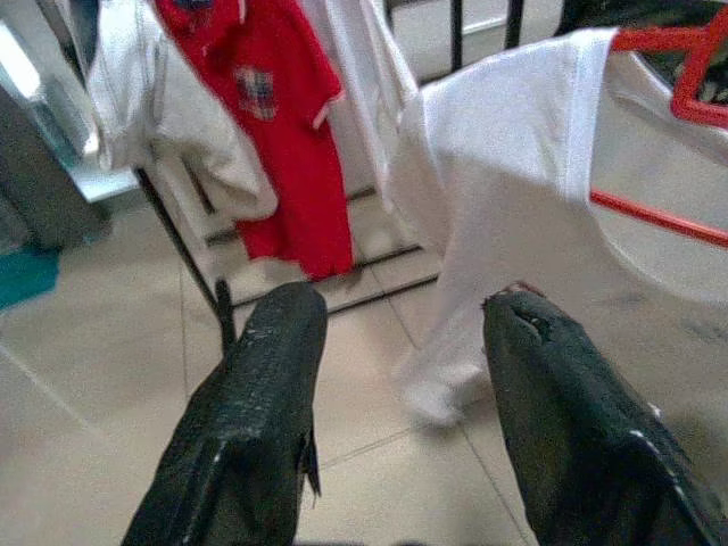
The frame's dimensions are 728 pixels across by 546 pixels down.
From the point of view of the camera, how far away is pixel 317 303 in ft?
0.29

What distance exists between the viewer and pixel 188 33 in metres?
0.76

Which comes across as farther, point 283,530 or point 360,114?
point 360,114

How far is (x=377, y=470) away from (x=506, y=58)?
2.661 ft

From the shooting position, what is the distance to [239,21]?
2.312 ft

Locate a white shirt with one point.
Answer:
[512, 217]

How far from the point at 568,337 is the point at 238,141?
0.81 metres

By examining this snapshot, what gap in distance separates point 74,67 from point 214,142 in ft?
0.78

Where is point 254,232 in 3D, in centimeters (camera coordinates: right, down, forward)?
(-27.5, -9.5, 109.7)

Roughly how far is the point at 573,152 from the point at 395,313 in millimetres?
930

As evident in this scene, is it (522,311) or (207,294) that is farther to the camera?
(207,294)

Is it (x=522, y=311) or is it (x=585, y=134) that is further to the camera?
(x=585, y=134)

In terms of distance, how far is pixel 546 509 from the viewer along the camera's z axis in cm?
7.2

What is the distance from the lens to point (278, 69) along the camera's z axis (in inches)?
29.04

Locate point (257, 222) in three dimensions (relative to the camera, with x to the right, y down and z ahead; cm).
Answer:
(-25.8, -11.6, 106.4)

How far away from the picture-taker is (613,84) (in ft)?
0.88

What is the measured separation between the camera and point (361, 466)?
0.91 meters

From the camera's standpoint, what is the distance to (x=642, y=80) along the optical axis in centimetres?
25.8
